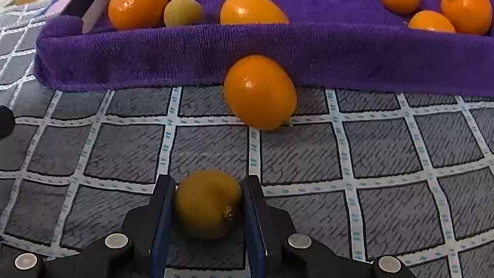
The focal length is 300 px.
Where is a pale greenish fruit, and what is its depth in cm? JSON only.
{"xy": [184, 12], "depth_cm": 18.2}
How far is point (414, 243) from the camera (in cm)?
9.2
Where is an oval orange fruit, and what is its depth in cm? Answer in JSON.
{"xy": [252, 10], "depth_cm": 15.6}
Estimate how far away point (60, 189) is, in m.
0.133
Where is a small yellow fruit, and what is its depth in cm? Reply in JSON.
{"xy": [208, 204], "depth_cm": 10.2}
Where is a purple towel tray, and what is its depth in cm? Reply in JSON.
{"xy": [299, 65], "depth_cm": 14.2}
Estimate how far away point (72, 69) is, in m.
0.166
